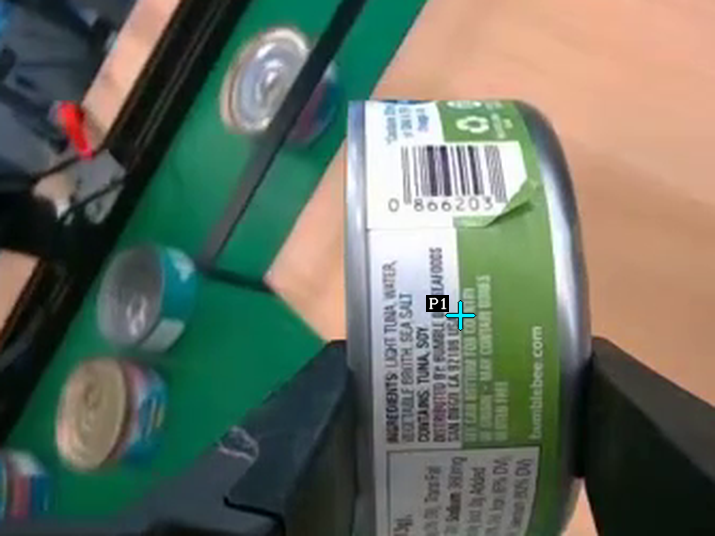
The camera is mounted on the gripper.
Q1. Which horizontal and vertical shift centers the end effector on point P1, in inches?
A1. Left: 0.2 inches / up: 0.6 inches

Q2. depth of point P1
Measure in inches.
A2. 3.7 inches

